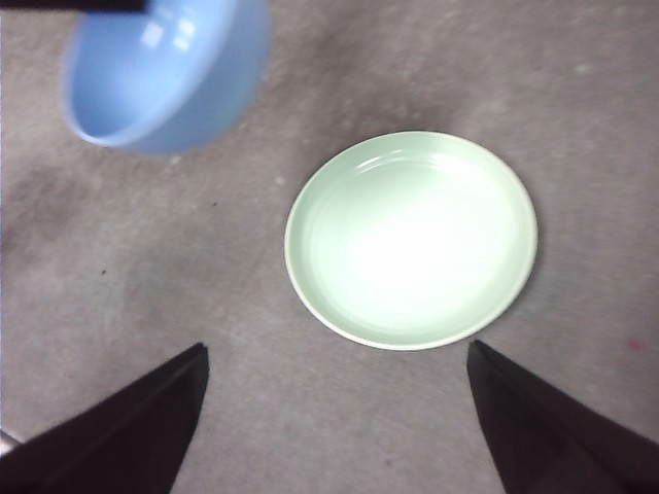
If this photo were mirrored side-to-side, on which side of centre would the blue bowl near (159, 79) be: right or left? Right.
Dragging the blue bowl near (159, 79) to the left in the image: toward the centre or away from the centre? Away from the centre.
